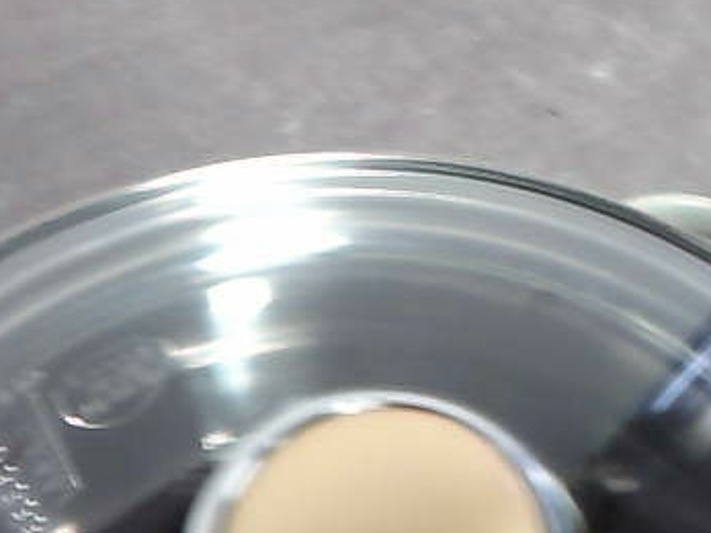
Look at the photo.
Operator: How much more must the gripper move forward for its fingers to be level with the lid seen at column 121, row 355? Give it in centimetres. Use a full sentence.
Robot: The forward distance from the fingertips along the gripper's pointing direction to the lid seen at column 121, row 355 is 8 centimetres.
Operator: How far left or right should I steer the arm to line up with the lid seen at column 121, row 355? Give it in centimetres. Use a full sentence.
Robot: I need to move sideways to line up with the lid seen at column 121, row 355, and the move is 6 centimetres to the left.
